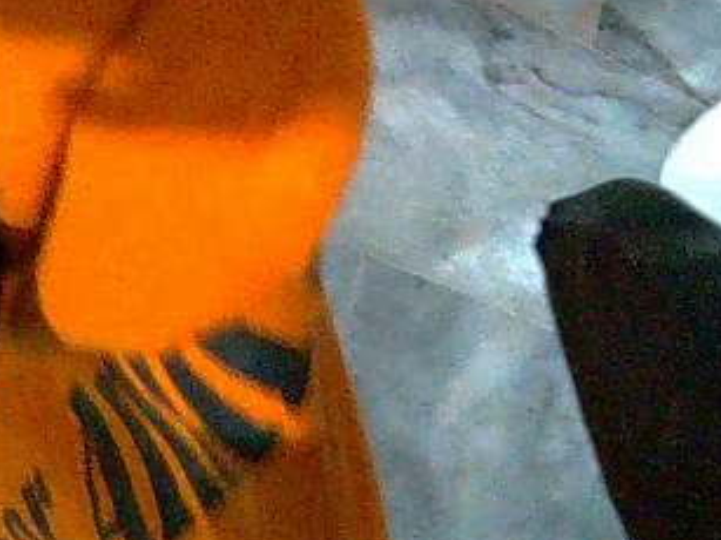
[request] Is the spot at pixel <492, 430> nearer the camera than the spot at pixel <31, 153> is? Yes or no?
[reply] No.
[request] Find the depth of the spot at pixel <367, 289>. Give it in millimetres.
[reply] 880
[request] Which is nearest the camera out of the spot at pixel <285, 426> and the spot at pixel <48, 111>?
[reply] spot at pixel <48, 111>
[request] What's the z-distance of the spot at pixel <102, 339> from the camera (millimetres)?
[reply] 83
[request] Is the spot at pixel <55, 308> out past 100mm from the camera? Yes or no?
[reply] No.
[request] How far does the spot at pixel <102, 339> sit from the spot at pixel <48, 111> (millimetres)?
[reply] 22
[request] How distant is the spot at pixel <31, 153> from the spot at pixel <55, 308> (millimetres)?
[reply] 15
